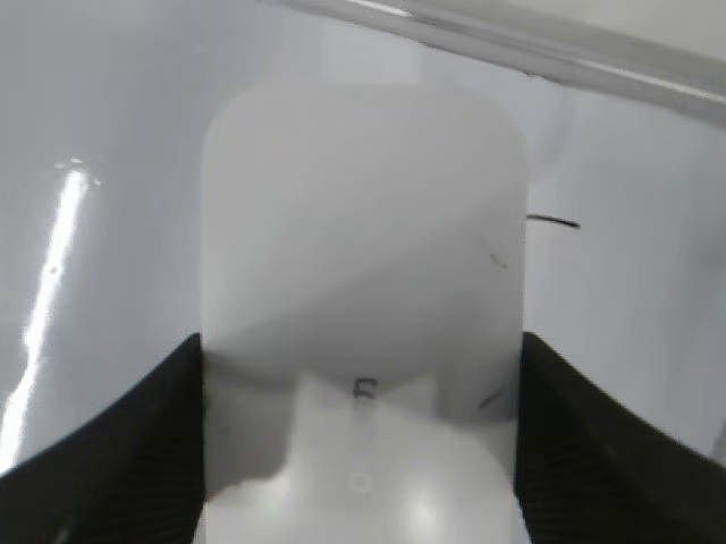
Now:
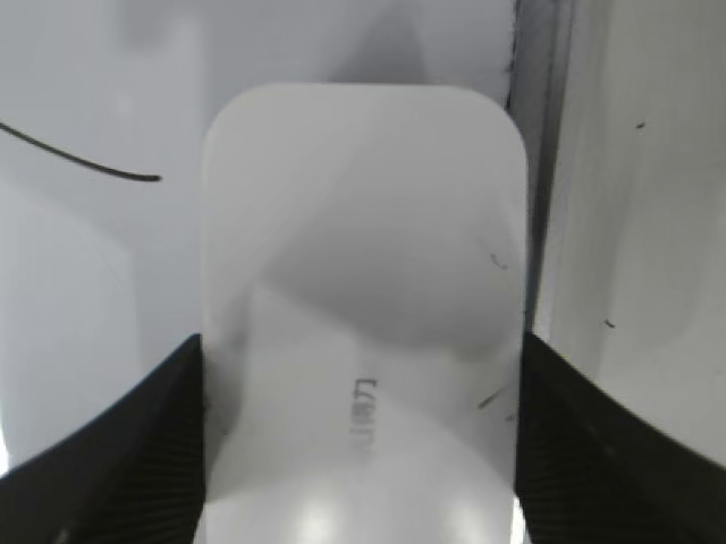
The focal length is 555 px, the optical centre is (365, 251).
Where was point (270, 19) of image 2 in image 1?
[631, 317]
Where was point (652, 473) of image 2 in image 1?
on the gripper
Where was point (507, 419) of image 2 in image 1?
moved
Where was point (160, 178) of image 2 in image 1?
hidden
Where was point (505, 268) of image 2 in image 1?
moved
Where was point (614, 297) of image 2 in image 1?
out of view
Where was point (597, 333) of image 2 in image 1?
out of view
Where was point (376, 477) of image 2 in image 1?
out of view
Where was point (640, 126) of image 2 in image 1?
out of view
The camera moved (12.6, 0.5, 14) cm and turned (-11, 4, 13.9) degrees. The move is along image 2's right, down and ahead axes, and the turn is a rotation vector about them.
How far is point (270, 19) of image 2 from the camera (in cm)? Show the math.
Match in image 1: (631, 317)
Lens distortion: small
Without the rotation = (631, 317) rotated by (11, -4, -13.9) degrees = (582, 151)
Disparity in x = 582 − 270 = 312 px
Pixels from centre = 582 − 365 = 217 px
Depth = (focal length × move right − pixels from centre × move ahead) / disparity = (555 × 12.6 − 217 × 14) / 312 = (6993 − 3038) / 312 = 3955 / 312 = 12.7 cm
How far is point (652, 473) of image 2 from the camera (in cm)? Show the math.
Match in image 1: it moves with the camera, so can't triangulate
Depth ≈ 7.0 cm
